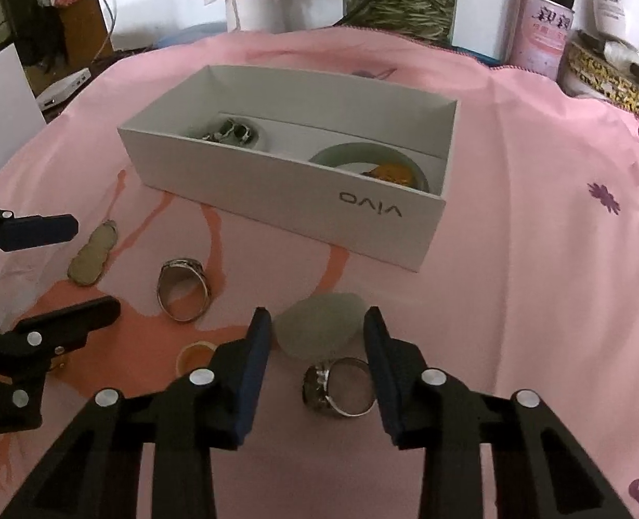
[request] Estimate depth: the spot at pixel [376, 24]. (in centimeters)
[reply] approx. 24.2 cm
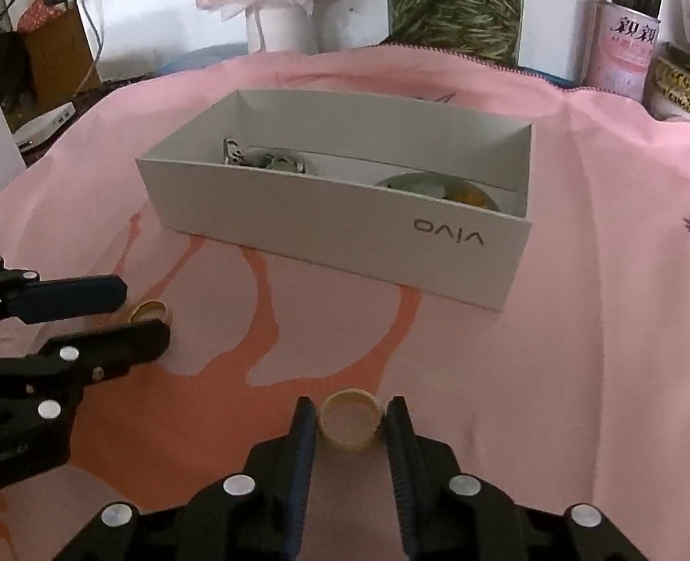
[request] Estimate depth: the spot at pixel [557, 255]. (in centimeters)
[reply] approx. 17.5 cm
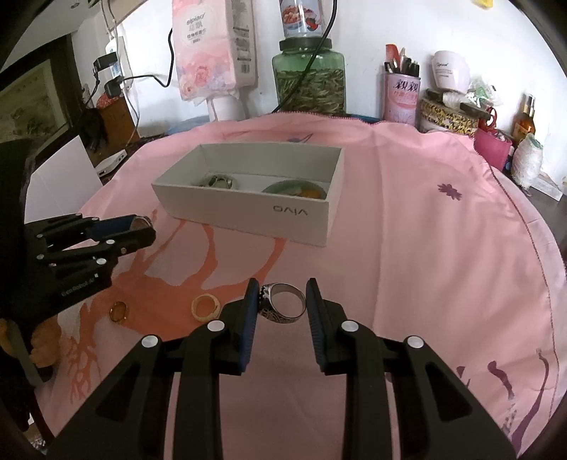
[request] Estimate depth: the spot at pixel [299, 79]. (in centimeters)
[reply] approx. 26.8 cm
